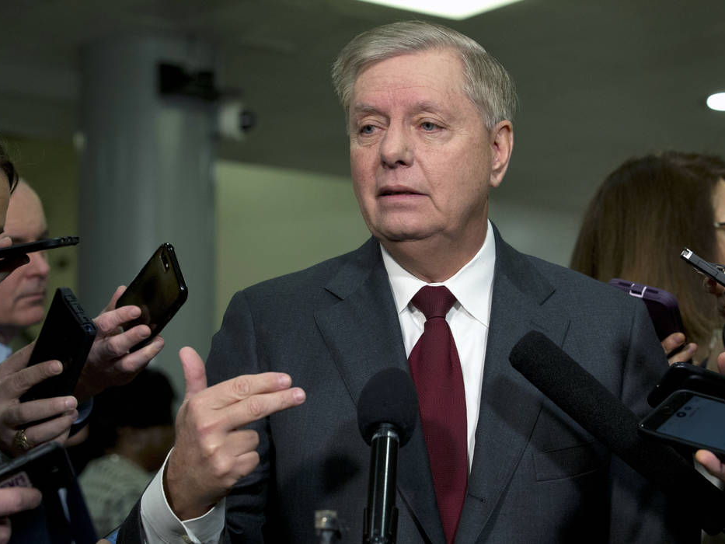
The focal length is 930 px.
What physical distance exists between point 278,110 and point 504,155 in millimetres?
5431

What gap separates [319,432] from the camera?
157cm

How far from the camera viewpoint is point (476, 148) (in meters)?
1.77

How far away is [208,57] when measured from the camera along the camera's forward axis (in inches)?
221

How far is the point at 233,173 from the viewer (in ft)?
33.9

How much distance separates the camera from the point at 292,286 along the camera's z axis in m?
1.78

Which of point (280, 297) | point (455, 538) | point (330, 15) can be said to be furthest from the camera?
point (330, 15)

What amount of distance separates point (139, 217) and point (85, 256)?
0.46 meters

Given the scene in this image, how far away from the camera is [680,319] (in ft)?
6.44

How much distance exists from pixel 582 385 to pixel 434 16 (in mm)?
4156

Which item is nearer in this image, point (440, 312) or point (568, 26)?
point (440, 312)

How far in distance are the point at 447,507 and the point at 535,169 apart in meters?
8.05

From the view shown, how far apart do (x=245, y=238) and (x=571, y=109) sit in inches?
180

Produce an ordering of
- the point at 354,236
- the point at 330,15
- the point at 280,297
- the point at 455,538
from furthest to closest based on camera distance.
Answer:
the point at 354,236 > the point at 330,15 > the point at 280,297 > the point at 455,538

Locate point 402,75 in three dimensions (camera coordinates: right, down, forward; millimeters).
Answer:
(74, -366, 1729)

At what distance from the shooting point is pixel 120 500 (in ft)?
9.09

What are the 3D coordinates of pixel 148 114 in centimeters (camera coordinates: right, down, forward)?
(-122, -90, 531)

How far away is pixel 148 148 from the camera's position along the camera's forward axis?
530cm

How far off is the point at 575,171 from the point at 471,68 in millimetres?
7734

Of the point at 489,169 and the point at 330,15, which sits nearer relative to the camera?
the point at 489,169

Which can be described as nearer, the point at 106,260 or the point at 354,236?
the point at 106,260

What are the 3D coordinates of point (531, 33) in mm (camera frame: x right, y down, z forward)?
(999, -1415, 5477)

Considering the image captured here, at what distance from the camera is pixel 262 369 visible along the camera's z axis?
166cm
